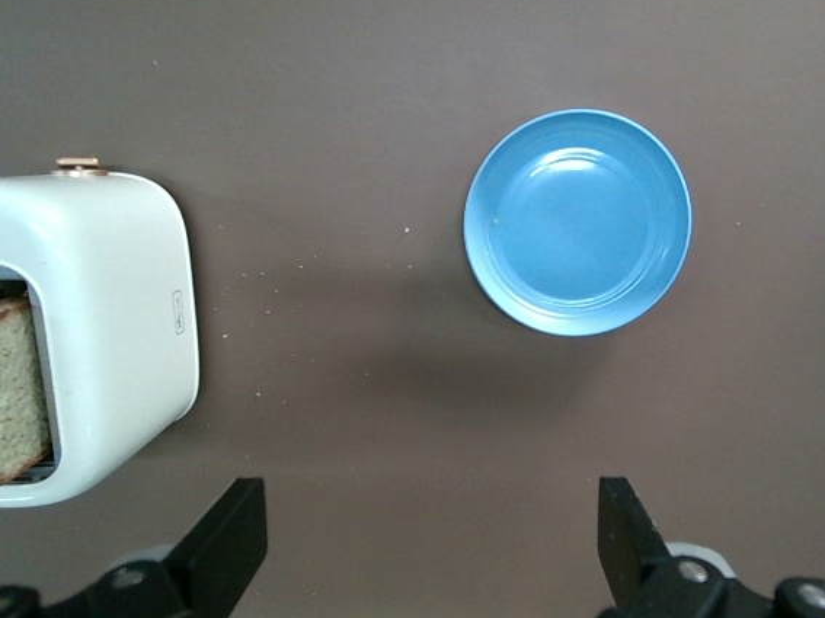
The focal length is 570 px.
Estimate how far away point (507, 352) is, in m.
0.536
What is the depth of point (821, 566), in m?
0.585
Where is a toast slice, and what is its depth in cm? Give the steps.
Position in the image: (22, 387)
Opposite edges: (25, 293), (25, 470)
Apparent span = 470 − 293 = 177 px
Real span ≈ 11.5 cm
Depth = focal length × real span ÷ apparent span = 570 × 11.5 ÷ 177 = 37.0 cm
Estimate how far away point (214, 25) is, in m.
0.478
